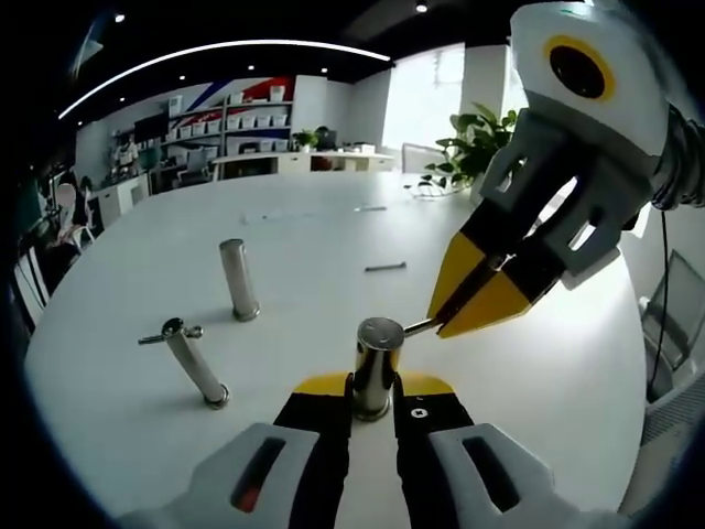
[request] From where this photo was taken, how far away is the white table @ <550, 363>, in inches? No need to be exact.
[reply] The white table @ <550, 363> sits about 6 inches away.
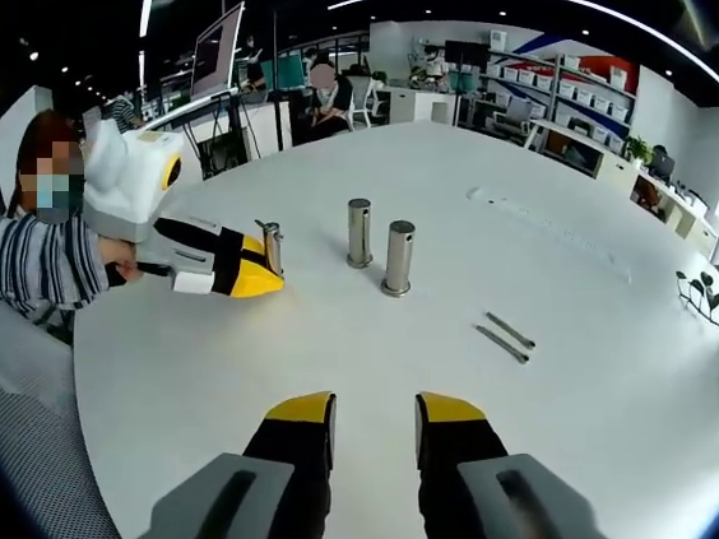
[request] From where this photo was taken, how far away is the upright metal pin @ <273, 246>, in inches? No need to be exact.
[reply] The upright metal pin @ <273, 246> sits about 8 inches away.
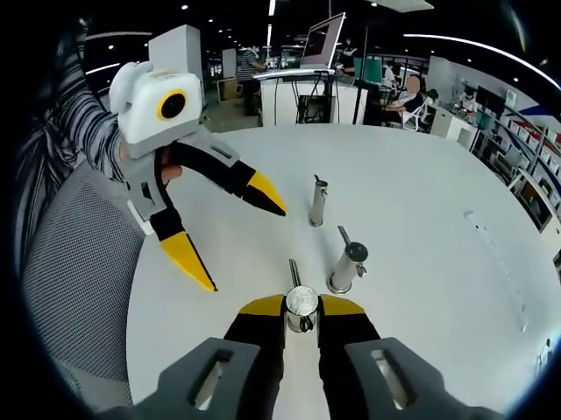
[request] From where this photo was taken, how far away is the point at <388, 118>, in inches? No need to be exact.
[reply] The point at <388, 118> sits about 71 inches away.
